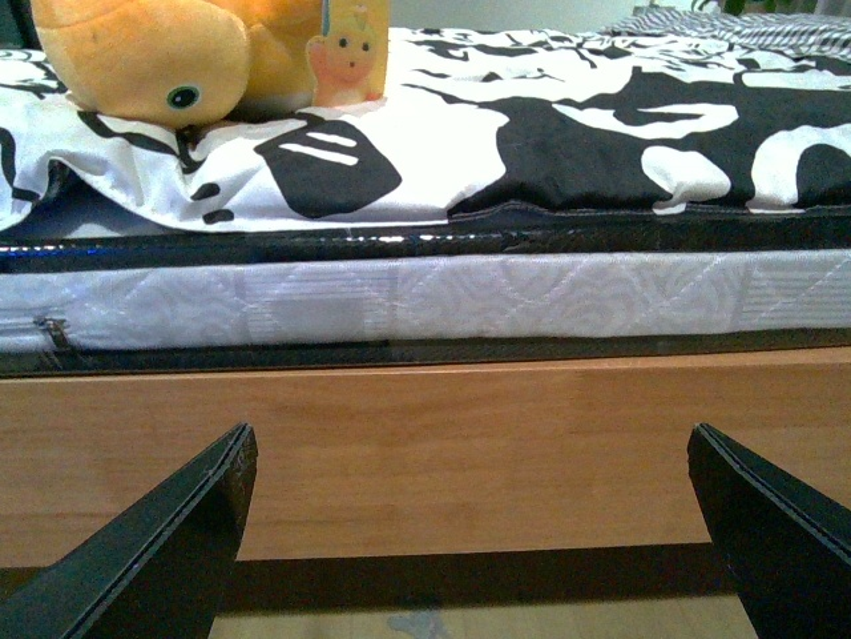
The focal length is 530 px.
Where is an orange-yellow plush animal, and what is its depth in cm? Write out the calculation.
Pixel: (169, 63)
Endpoints: (53, 64), (306, 64)
Span in pixels = 306 - 53 = 253 px
Real span: about 14.4 cm
Depth = focal length * real span / span in pixels = 530 * 14.4 / 253 = 30.2 cm
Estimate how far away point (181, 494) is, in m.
0.08
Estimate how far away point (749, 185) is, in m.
0.30
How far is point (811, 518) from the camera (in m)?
0.07
